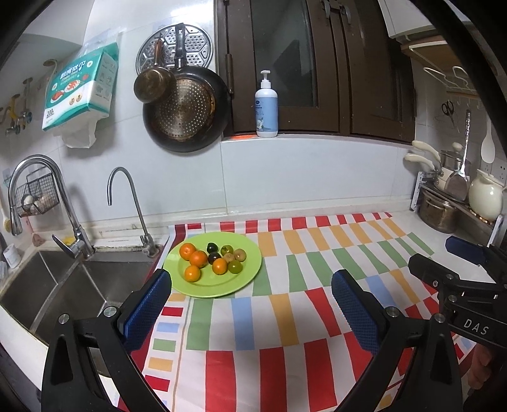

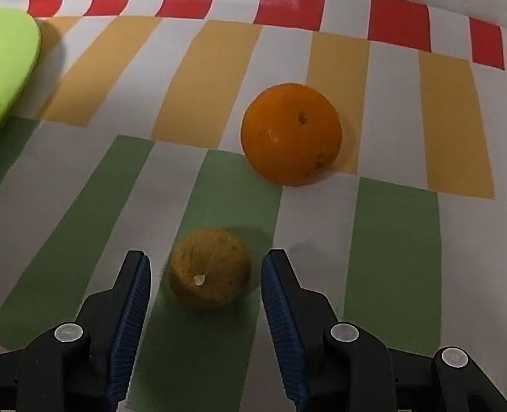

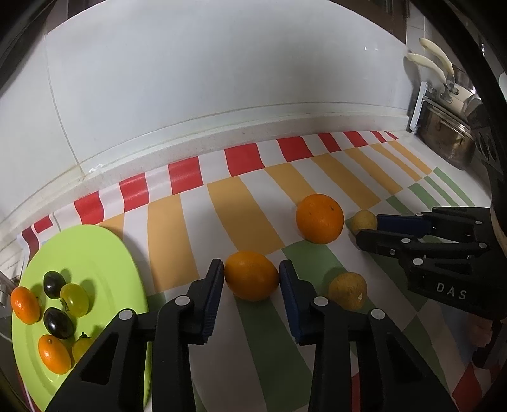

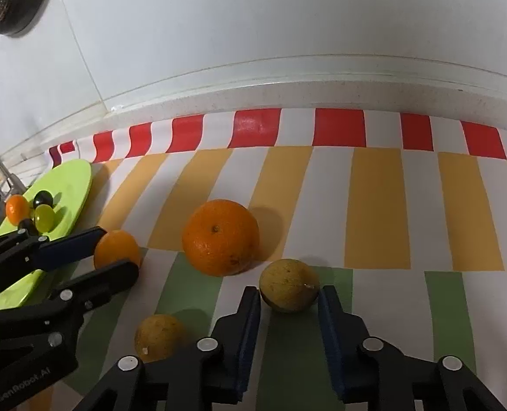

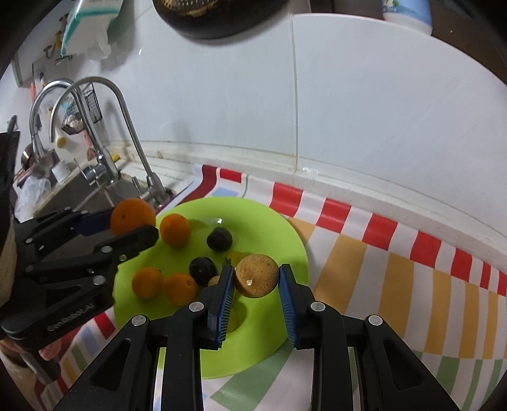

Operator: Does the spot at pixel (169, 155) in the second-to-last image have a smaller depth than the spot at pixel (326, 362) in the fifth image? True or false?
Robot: false
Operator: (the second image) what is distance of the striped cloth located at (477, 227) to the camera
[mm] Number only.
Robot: 150
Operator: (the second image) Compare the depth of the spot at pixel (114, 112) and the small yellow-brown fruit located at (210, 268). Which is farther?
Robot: spot at pixel (114, 112)
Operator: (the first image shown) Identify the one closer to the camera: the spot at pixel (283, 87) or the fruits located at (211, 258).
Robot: fruits located at (211, 258)
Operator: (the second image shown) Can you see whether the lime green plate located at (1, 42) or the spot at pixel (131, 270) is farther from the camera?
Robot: lime green plate located at (1, 42)
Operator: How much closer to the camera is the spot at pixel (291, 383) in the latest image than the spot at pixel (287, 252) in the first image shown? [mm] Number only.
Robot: 339
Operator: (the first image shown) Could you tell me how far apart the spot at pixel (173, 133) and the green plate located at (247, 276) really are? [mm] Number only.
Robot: 362
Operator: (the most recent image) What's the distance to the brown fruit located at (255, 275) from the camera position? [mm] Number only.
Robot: 109
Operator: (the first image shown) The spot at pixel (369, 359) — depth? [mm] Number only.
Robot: 191
